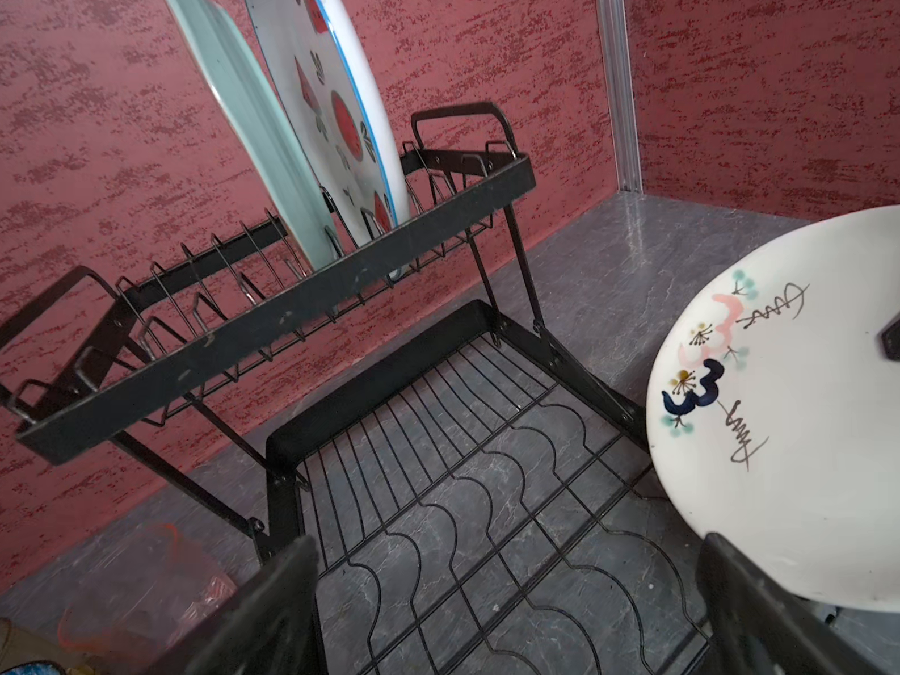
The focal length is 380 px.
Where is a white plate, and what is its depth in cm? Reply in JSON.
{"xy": [868, 469], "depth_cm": 18.3}
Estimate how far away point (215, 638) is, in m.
0.07
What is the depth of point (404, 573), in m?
0.30
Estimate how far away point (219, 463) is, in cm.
52.3
